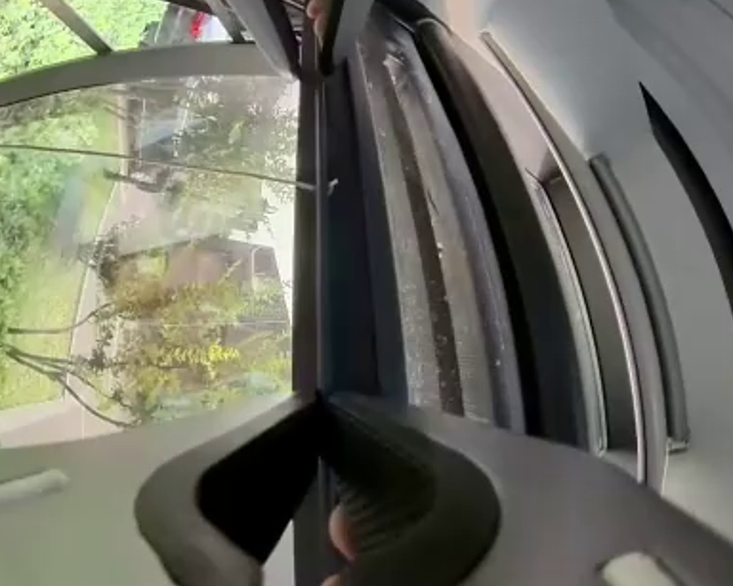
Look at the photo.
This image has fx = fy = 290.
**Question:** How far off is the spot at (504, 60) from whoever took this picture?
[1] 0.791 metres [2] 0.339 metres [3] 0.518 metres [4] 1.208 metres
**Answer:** 2

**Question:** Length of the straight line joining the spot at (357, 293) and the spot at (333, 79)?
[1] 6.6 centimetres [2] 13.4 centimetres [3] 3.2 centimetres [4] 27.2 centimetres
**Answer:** 2

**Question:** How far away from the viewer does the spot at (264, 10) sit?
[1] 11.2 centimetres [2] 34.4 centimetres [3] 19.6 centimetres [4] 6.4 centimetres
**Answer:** 1

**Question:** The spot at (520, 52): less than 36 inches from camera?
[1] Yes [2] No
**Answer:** 1

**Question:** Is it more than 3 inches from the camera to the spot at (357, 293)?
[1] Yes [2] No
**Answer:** 1

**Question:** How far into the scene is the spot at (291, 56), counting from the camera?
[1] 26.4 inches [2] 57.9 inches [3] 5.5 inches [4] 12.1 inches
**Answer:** 3

